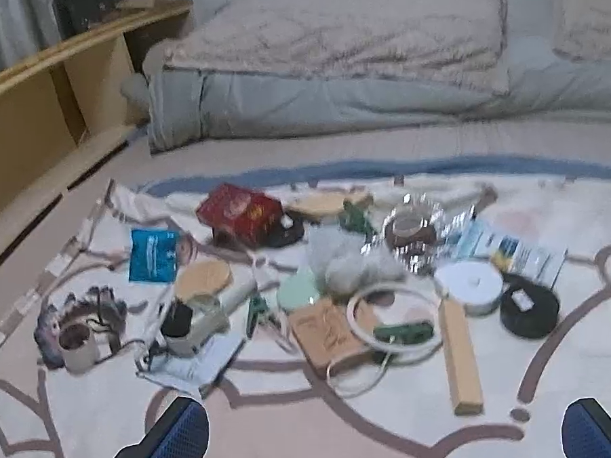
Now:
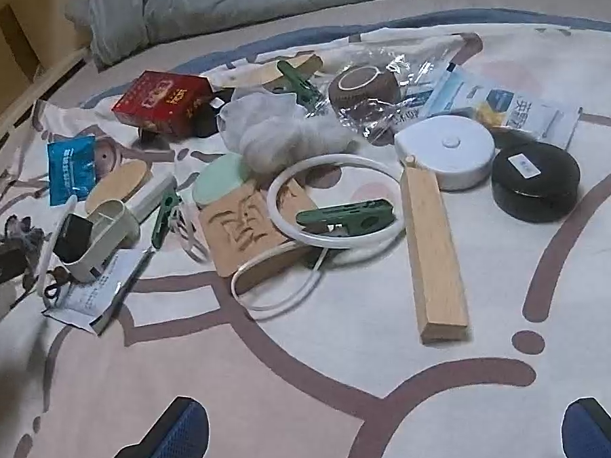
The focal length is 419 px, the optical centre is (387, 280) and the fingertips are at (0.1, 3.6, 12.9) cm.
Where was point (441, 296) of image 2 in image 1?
[466, 385]
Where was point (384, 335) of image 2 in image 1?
[430, 409]
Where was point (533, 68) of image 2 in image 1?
[534, 217]
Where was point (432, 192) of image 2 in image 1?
[461, 317]
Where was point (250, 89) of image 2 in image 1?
[316, 216]
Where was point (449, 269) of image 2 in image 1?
[471, 367]
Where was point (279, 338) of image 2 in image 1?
[359, 409]
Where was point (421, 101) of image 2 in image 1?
[452, 244]
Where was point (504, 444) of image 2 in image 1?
out of view
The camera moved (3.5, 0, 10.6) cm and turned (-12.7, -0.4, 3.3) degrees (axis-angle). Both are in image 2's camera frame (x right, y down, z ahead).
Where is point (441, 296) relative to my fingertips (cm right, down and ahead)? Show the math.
In image 1: (466, 385)
Lens distortion: too large to triangulate
Depth by eye ~ 17.1 cm
Right of the camera = (x - centre x) * depth / focal length = (441 - 387) * 17.1 / 419 = 2.2 cm
Down from the camera = (y - centre y) * depth / focal length = (296 - 280) * 17.1 / 419 = 0.7 cm
From the fingertips = (right, down, depth) - fingertips = (2.2, 0.7, 17.1) - (0.1, 3.6, 12.9) = (2.1, -2.9, 4.2) cm
Would the fingertips close on that exact spot? no
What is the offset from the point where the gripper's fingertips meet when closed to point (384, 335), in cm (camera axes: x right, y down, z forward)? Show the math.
In image 1: (430, 409)
Lens distortion: small
Corrected for the turn = (430, 409) rotated by (12.7, 0.4, -3.3) degrees = (436, 310)
Shift in x = 436 - 384 = 52 px
Pixels from centre = 436 - 387 = 49 px
Depth = (focal length * move right - pixels from centre * move ahead) / shift = (419 * 3.5 - 49 * 10.6) / 52 = (1466.5 - 519.4) / 52 = 947.1 / 52 = 18.2 cm
Right of the camera = (x - centre x) * depth / focal length = (384 - 387) * 18.2 / 419 = -0.1 cm
Down from the camera = (y - centre y) * depth / focal length = (335 - 280) * 18.2 / 419 = 2.4 cm
From the fingertips = (right, down, depth) - fingertips = (-0.1, 2.4, 18.2) - (0.1, 3.6, 12.9) = (-0.2, -1.2, 5.3) cm
Would the fingertips close on that exact spot? no
